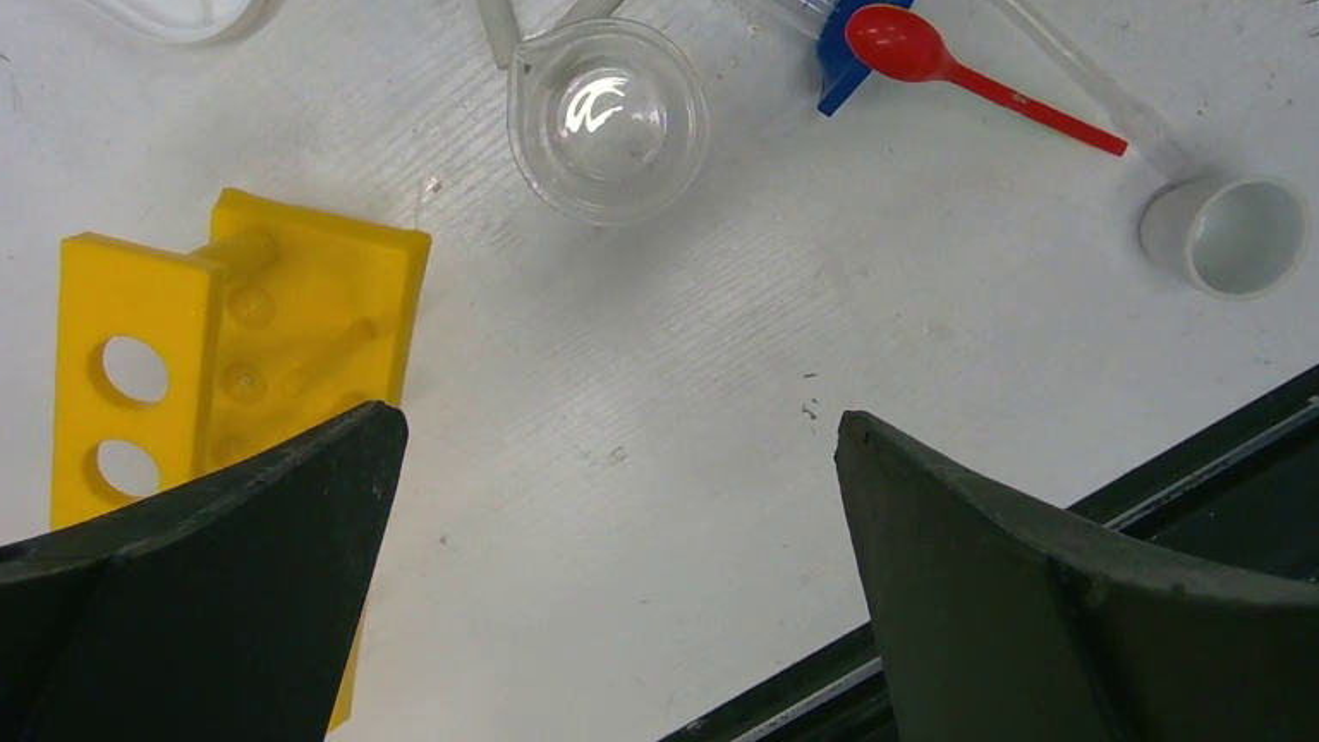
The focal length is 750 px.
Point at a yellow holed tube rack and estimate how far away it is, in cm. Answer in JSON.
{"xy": [273, 313], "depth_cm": 28.2}
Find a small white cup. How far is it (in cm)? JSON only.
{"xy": [1225, 227], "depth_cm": 27.9}
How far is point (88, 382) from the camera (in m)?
0.206
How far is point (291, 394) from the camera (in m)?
0.291
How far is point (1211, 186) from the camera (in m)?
0.265
